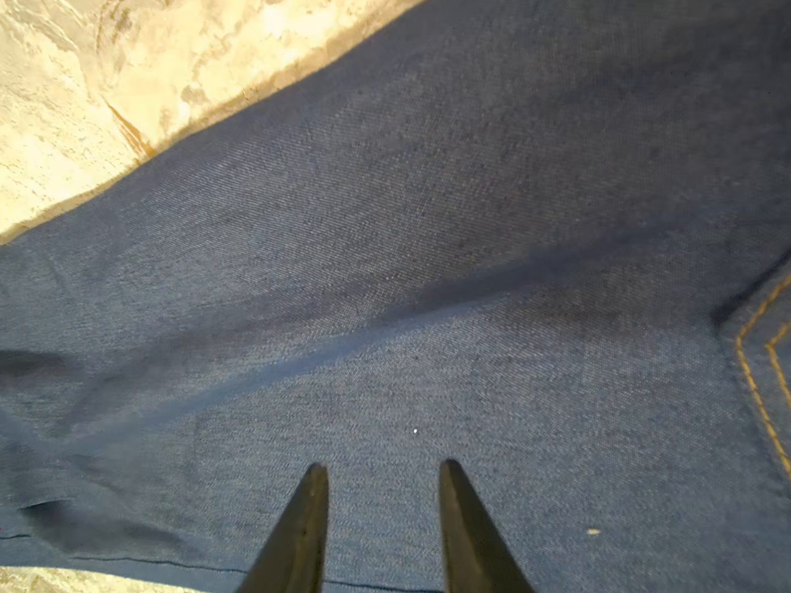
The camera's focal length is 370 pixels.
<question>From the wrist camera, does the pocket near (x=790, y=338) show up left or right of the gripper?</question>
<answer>right</answer>
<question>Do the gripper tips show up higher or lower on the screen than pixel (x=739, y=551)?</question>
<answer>higher</answer>
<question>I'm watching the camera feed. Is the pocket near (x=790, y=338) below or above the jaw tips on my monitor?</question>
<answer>above</answer>
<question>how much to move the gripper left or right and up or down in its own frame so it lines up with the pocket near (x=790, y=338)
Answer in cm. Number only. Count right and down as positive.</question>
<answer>(11.1, -2.8)</answer>
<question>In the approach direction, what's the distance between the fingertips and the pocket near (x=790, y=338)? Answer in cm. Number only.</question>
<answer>1.8</answer>
